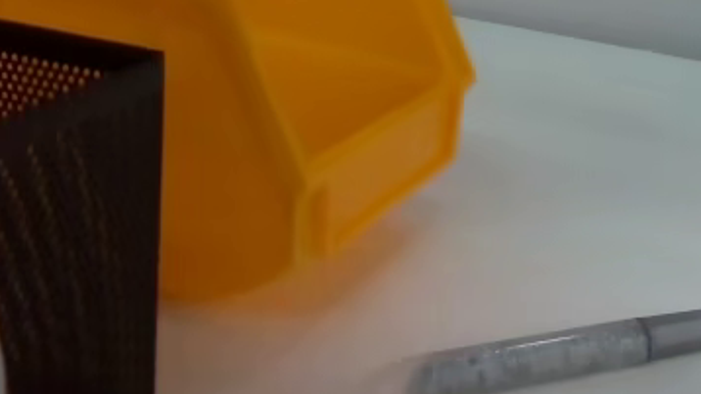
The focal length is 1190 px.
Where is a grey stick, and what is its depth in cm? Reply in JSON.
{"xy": [562, 357], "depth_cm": 38.0}
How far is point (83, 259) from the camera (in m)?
0.290
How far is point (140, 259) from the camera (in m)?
0.315
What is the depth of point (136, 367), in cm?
32.4
